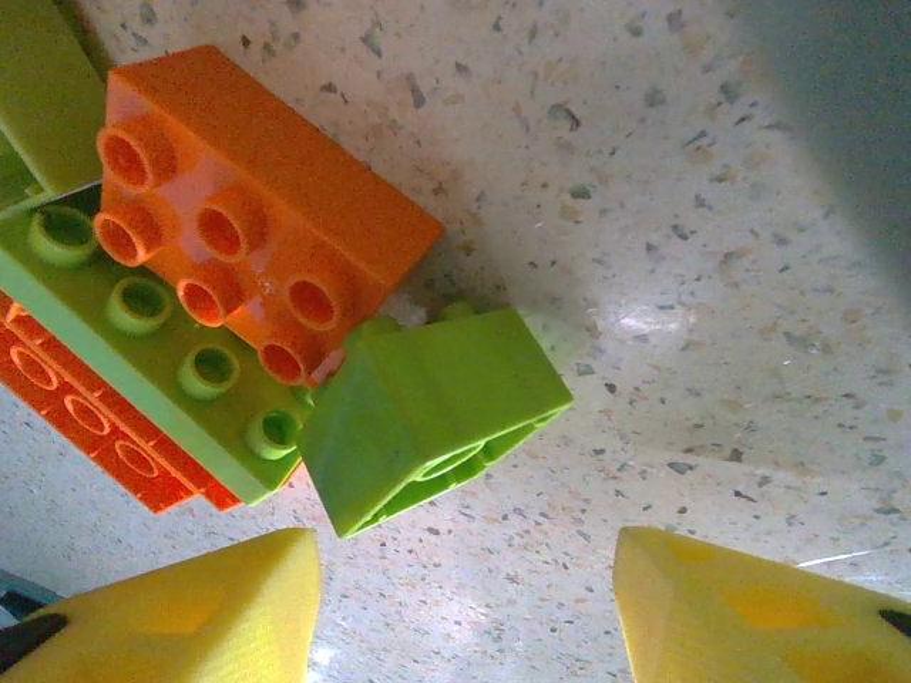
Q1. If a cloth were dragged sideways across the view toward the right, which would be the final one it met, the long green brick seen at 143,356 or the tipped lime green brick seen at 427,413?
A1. The tipped lime green brick.

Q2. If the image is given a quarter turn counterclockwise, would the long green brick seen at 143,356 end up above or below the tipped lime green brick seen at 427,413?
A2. Below.

